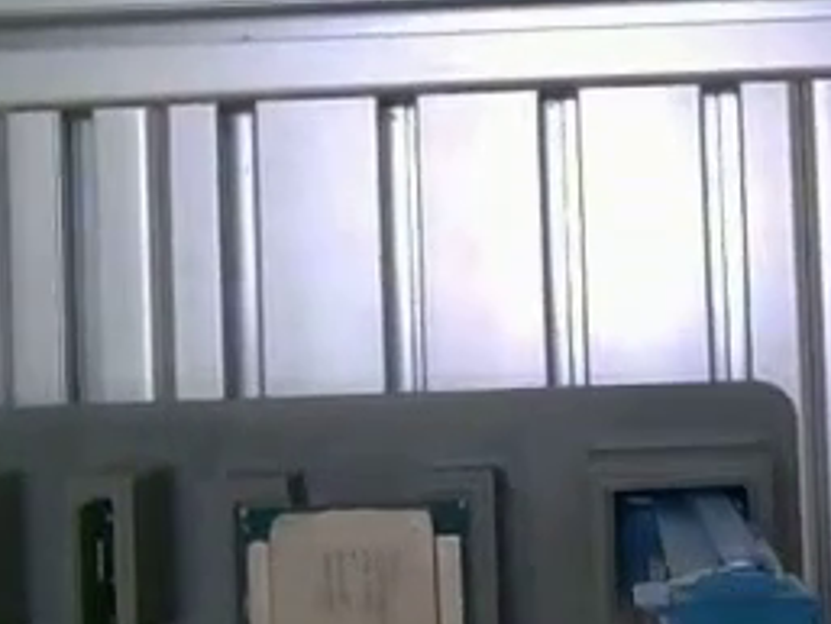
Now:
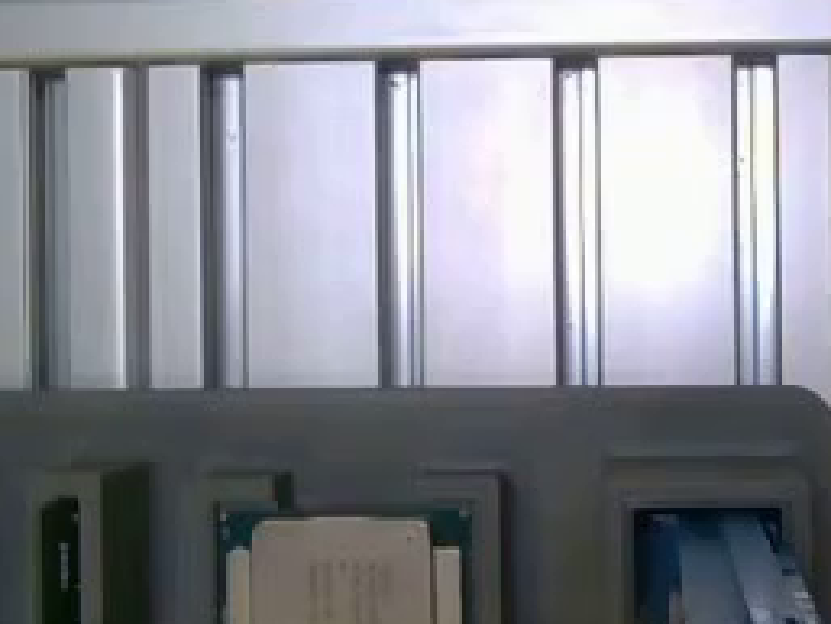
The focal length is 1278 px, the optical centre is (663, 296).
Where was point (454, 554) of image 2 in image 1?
[454, 541]
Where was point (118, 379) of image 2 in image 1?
[145, 393]
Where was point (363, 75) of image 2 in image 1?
[365, 110]
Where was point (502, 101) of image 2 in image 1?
[493, 131]
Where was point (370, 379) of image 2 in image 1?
[376, 386]
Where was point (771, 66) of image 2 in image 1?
[735, 93]
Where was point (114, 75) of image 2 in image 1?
[138, 115]
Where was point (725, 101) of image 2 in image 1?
[695, 126]
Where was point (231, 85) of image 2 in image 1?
[243, 122]
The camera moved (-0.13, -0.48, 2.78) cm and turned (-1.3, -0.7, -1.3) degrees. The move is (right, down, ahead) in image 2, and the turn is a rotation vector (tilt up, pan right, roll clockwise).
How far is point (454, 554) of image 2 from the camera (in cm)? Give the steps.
Same point in image 1: (454, 541)
Lens distortion: small
Without the rotation = (454, 541) rotated by (1.3, 0.7, 1.3) degrees = (466, 506)
Parallax in y = 506 - 554 = -48 px
Pixels from centre = 506 - 296 = 210 px
Depth = (focal length * move down - pixels from centre * move ahead) / parallax = (1278 * (-0.48) - 210 * 2.78) / (-48) = (-613.44 - 583.8) / (-48) = -1197.24 / (-48) = 24.9 cm
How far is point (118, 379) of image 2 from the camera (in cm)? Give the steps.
Same point in image 1: (145, 393)
Lens distortion: small
Without the rotation = (145, 393) rotated by (1.3, 0.7, 1.3) degrees = (162, 352)
Parallax in x = 162 - 118 = 44 px
Pixels from centre = 162 - 663 = -501 px
Depth = (focal length * move right - pixels from centre * move ahead) / parallax = (1278 * (-0.13) - (-501) * 2.78) / 44 = (-166.14 - (-1392.78)) / 44 = 1226.64 / 44 = 27.9 cm
